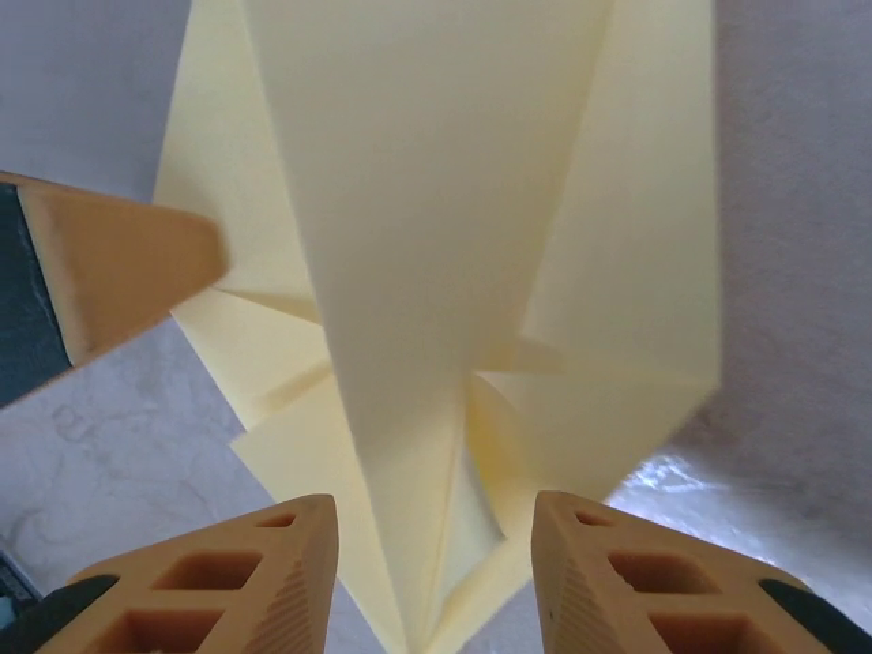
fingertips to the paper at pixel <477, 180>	8 millimetres right; 48 millimetres up; 49 millimetres forward
